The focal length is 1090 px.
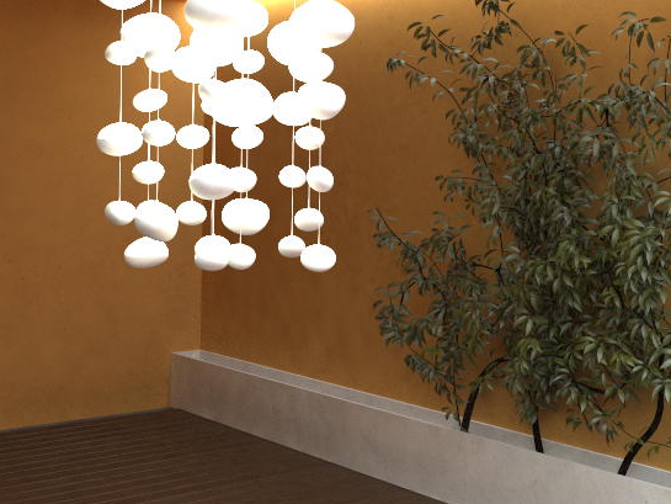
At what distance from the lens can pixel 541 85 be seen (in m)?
5.54

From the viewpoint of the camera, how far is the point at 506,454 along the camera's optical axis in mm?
5498

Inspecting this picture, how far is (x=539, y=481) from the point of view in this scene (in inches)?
210

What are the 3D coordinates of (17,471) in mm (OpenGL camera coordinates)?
(-1811, -1243, -6370)

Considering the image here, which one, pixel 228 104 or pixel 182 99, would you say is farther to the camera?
pixel 182 99

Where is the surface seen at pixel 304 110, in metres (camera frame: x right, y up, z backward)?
(-0.07, 0.34, -2.59)

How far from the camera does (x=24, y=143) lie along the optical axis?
24.1 feet

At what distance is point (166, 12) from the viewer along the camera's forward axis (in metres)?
7.93

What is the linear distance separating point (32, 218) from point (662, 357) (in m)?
4.41

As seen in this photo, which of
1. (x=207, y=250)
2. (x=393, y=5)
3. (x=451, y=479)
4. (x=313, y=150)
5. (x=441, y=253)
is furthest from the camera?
(x=313, y=150)

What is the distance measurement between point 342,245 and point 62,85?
7.54ft

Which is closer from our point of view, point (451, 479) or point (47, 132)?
point (451, 479)

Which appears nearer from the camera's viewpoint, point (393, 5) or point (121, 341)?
point (393, 5)

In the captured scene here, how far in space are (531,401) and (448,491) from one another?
0.69 meters

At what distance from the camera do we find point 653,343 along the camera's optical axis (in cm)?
508

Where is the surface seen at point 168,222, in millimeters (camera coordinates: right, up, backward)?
(-388, 69, -2542)

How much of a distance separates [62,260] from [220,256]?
5.34 metres

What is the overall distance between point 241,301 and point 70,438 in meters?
1.49

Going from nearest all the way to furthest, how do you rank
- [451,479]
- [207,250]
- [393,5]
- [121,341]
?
[207,250] < [451,479] < [393,5] < [121,341]

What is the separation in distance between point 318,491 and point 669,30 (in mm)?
3032

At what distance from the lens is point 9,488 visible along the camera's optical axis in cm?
603

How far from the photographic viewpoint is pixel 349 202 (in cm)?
682

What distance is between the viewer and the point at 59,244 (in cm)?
755
